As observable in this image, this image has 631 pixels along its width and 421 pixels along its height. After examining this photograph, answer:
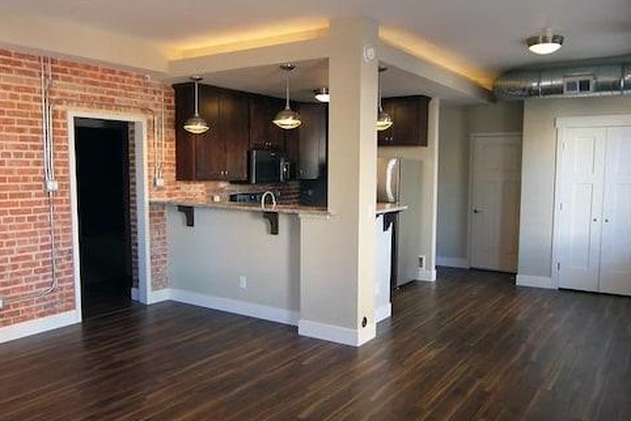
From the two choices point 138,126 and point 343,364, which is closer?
point 343,364

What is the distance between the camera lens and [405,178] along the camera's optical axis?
21.0ft

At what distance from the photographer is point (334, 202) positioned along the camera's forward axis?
4.36 meters

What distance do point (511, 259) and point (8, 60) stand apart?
648 centimetres

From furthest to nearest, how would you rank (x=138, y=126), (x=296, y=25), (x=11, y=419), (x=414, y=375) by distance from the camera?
(x=138, y=126) → (x=296, y=25) → (x=414, y=375) → (x=11, y=419)

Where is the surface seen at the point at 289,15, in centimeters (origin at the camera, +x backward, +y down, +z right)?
(-411, -157, -20)

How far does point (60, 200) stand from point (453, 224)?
211 inches

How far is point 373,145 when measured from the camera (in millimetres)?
4338

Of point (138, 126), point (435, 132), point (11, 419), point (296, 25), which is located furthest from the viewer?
point (435, 132)

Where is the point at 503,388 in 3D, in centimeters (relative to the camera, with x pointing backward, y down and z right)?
(-350, 122, 128)

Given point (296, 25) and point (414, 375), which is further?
point (296, 25)

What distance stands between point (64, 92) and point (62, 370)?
2533 mm

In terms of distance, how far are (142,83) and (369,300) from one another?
3.31 metres

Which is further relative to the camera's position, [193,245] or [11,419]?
[193,245]

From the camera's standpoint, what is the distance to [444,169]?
307 inches

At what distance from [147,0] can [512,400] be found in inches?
149

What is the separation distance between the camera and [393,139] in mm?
6848

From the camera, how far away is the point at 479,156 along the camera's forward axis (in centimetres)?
751

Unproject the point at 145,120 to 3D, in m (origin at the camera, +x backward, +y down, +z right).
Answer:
(-5.55, -0.96, -1.82)

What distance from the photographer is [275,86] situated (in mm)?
5968

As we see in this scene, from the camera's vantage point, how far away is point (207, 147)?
19.3ft

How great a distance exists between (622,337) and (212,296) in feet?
13.0

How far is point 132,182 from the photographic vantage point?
567 centimetres
